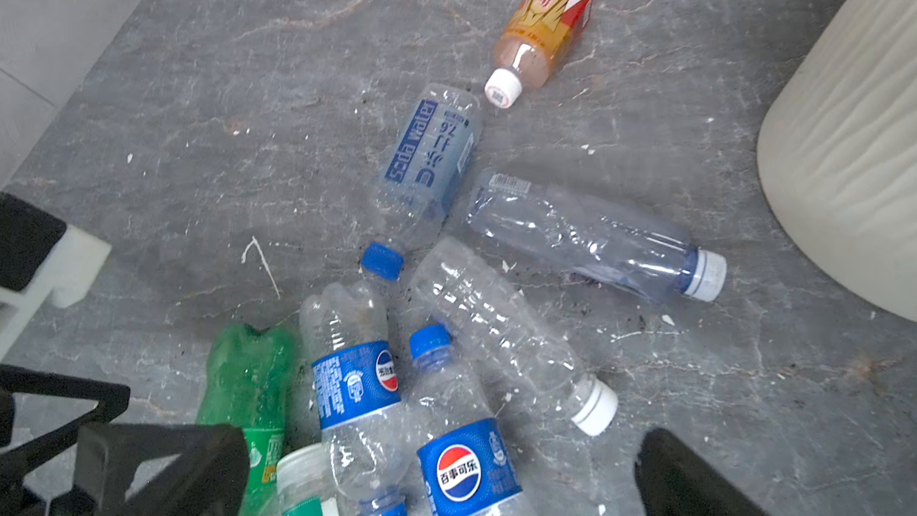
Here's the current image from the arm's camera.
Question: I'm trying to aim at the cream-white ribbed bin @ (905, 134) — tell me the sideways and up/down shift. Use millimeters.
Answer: right by 242, up by 26

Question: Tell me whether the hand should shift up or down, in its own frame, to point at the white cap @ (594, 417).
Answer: down

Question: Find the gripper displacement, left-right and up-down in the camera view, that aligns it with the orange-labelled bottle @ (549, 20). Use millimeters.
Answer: right by 101, up by 67

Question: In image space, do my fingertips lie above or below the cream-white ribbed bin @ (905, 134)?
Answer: below

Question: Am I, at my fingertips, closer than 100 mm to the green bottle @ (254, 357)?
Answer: no

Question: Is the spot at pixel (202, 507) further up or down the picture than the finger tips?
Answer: down

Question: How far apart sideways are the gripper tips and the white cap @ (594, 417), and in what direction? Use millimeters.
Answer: right by 101

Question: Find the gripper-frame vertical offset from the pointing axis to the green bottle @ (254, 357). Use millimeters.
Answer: down by 134

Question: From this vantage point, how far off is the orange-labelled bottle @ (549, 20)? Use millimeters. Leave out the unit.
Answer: 364

